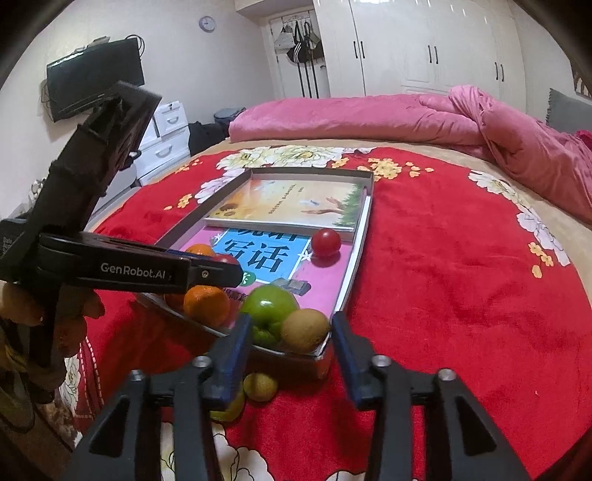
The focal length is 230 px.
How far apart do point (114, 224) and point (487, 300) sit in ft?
1.998

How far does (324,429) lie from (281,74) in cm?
373.2

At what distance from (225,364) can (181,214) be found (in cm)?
33.2

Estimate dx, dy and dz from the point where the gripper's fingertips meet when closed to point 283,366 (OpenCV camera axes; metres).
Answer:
(-0.008, 0.033, 0.007)

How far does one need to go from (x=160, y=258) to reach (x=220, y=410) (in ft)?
0.217

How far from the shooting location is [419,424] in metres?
0.096

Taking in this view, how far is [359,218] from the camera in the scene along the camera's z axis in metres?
0.255

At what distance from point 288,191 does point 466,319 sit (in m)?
0.292

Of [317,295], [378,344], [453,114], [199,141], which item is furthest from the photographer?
[199,141]

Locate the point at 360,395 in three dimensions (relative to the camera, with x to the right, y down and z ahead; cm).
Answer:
(2.2, 4.5, 6.2)

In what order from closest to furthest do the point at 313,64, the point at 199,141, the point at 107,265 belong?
the point at 107,265
the point at 199,141
the point at 313,64

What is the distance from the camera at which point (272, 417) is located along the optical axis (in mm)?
122

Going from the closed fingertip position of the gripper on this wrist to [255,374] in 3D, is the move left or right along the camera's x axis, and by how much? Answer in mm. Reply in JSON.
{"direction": "left", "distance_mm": 27}

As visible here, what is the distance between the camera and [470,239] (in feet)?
0.663

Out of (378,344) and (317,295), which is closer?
(378,344)

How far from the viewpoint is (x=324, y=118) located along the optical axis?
2.065 ft

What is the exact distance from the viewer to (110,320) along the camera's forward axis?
0.191m

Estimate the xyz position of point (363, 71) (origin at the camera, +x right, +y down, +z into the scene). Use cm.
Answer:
(75.9, -201.9, 174.6)

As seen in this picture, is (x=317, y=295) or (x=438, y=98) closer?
(x=317, y=295)

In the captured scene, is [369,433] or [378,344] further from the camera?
[378,344]

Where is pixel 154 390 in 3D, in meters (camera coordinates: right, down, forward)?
(-0.051, 0.048, 0.061)

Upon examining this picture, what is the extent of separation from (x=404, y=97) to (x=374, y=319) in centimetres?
119.9

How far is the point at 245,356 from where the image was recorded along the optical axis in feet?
0.307

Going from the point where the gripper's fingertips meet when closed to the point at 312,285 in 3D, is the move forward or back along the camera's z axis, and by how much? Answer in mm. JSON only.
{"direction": "forward", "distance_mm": 74}

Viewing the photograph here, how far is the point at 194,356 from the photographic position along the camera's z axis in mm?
162

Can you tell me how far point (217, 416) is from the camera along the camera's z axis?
114 millimetres

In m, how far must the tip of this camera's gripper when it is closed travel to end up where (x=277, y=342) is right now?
0.018
